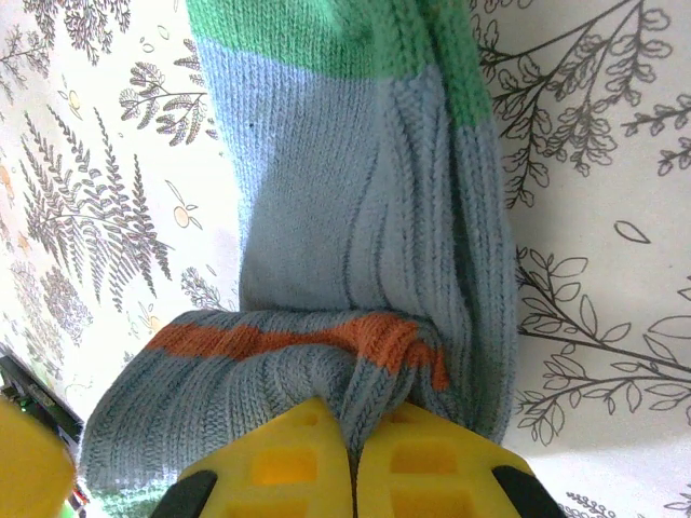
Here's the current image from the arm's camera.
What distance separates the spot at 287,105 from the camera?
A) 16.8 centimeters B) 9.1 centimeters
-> B
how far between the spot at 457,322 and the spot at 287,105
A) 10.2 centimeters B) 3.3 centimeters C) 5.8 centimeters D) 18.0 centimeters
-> C
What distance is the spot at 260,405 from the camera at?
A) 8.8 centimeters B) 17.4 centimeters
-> A
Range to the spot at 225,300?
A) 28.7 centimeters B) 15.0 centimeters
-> B
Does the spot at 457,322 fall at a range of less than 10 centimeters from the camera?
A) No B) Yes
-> B
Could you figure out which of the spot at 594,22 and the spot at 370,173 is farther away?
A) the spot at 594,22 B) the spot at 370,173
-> B
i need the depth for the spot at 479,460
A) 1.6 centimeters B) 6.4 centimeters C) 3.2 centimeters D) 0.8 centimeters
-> B
